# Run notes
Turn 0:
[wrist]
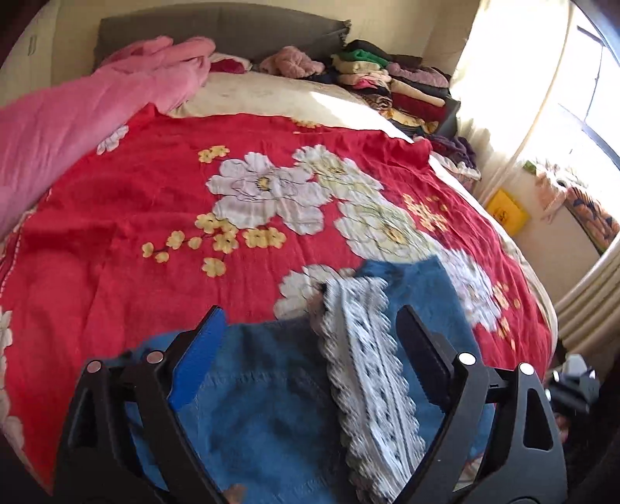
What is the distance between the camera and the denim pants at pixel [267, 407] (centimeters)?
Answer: About 13.1 centimetres.
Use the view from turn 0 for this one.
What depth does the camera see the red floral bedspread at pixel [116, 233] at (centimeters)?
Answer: About 19.5 centimetres.
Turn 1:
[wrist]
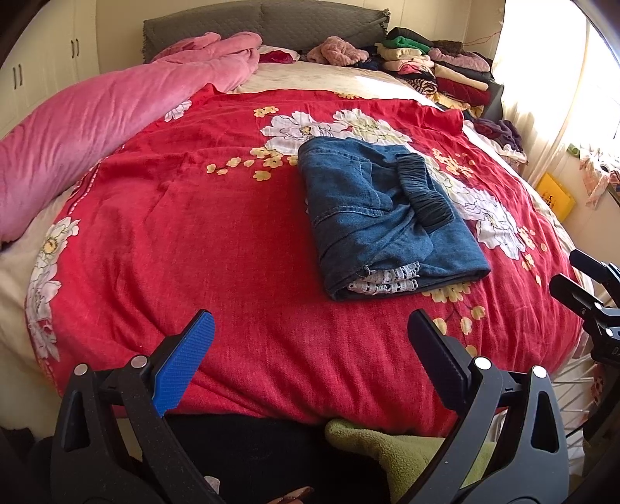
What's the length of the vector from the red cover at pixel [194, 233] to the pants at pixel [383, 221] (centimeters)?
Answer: About 17.6 centimetres.
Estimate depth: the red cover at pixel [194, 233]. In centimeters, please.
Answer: About 21.6 centimetres.
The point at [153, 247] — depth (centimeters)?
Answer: About 19.5 centimetres.
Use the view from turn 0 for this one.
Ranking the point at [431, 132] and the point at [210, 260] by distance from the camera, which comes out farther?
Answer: The point at [431, 132].
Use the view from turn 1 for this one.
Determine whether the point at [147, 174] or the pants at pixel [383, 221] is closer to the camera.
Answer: The pants at pixel [383, 221].
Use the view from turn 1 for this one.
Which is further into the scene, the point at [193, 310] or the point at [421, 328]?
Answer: The point at [193, 310].
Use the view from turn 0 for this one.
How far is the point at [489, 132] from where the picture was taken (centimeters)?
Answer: About 127.2 centimetres.
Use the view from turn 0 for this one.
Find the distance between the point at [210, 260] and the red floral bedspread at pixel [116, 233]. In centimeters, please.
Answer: About 11.8 centimetres.
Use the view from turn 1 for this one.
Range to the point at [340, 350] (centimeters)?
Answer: About 16.6 centimetres.
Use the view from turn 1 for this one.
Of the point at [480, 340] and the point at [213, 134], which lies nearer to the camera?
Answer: The point at [480, 340].
